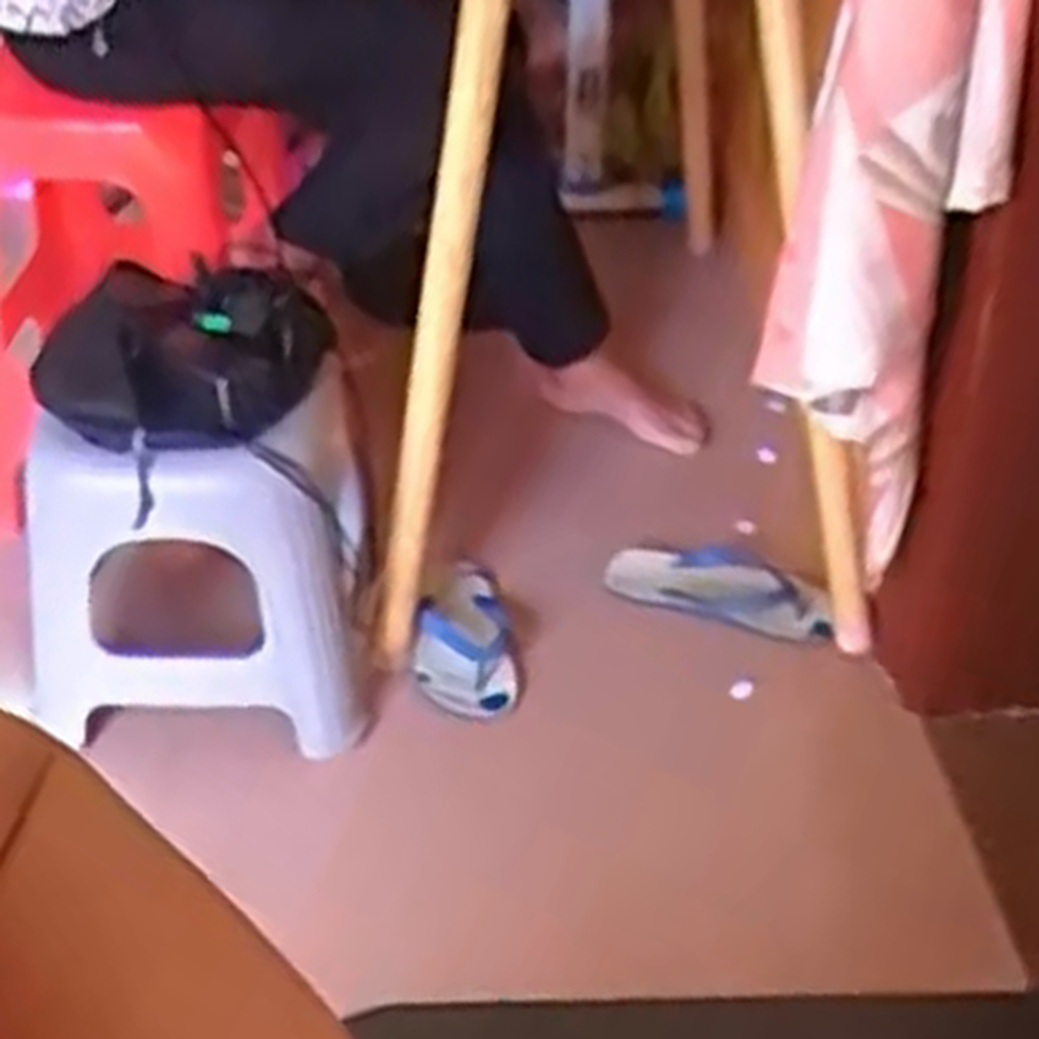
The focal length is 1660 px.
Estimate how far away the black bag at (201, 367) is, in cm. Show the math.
Edges: (40, 350), (320, 369)
Real span ≈ 24.7 cm
Span in the image = √((320 - 40)² + (369 - 350)²) = 281 px
Depth = focal length · real span / span in the image = 1660 · 24.7 / 281 = 145.9 cm
